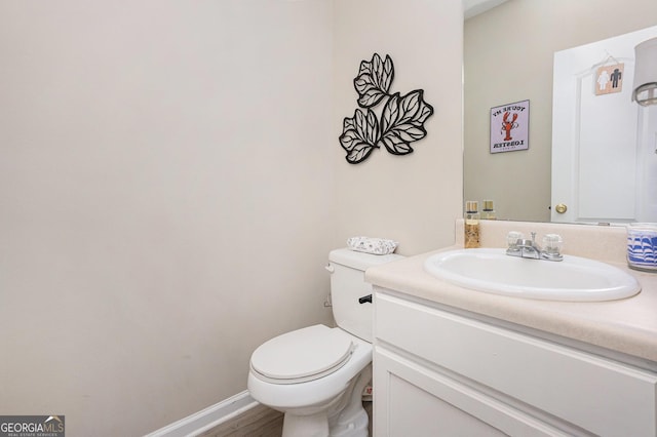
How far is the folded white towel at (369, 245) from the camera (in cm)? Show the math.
Edge pixels: (346, 243), (397, 248)
True size ~ 25.1 cm
Apparent size = sqrt((397 - 346)**2 + (248 - 243)**2) = 51 px
Focal length ~ 300 px
Depth = focal length * true size / apparent size = 300 * 25.1 / 51 = 147.6 cm
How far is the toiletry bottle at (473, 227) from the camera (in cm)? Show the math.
Edge pixels: (471, 200), (472, 248)
True size ~ 18.7 cm
Apparent size = sqrt((472 - 471)**2 + (248 - 200)**2) = 48 px
Depth = focal length * true size / apparent size = 300 * 18.7 / 48 = 116.9 cm
